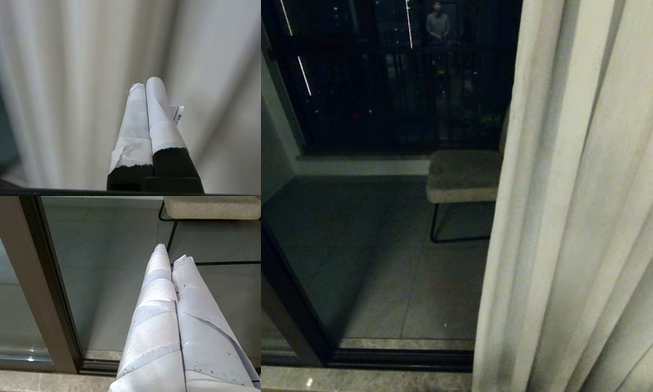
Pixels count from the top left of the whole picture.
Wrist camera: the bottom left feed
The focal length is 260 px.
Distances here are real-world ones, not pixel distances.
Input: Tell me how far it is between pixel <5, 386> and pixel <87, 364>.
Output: 31.4cm
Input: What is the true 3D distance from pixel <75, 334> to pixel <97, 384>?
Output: 21.5cm
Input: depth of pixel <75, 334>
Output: 101.3cm
